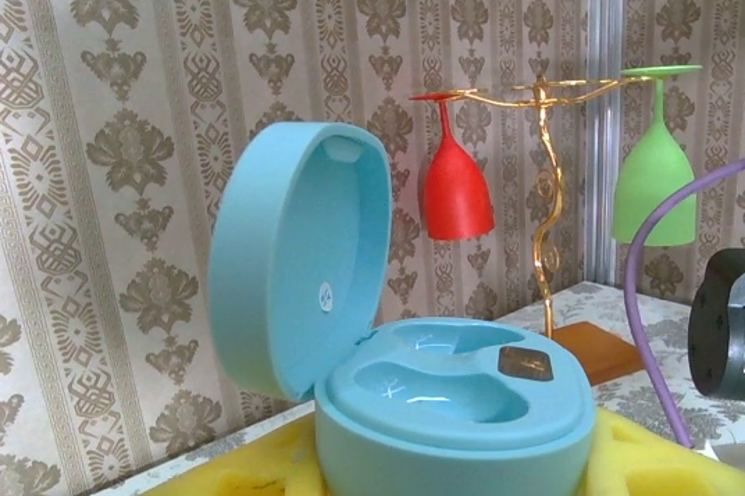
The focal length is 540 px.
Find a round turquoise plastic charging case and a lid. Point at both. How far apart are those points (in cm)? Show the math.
Round turquoise plastic charging case: at (455, 421), depth ≈ 6.7 cm
Lid: at (300, 231), depth ≈ 8.4 cm
Difference in the image plane ≈ 3.4 cm
Depth difference = 8.4 - 6.7 = 1.7 cm
Distance = √(difference in the image plane² + depth difference²) = √(3.4² + 1.7²) = 3.8 cm
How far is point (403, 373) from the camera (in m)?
0.09
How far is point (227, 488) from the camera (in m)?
0.07
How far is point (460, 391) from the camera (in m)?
0.08
